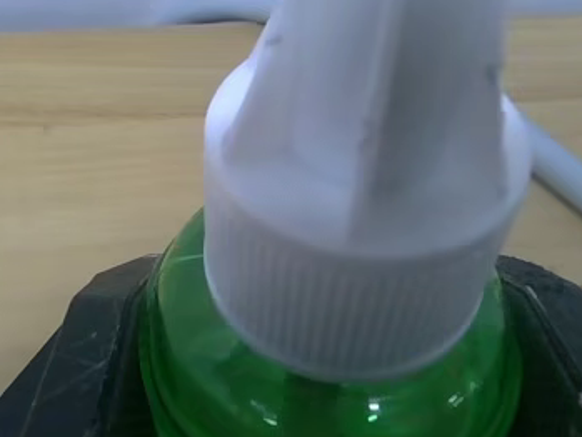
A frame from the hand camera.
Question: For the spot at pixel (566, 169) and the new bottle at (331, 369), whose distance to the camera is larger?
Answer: spot at pixel (566, 169)

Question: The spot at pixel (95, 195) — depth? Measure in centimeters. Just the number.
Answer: 12.0

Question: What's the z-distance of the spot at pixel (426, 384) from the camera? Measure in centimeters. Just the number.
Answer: 6.5

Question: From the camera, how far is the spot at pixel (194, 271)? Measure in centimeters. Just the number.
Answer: 6.7

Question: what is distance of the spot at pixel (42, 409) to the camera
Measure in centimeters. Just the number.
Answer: 6.1

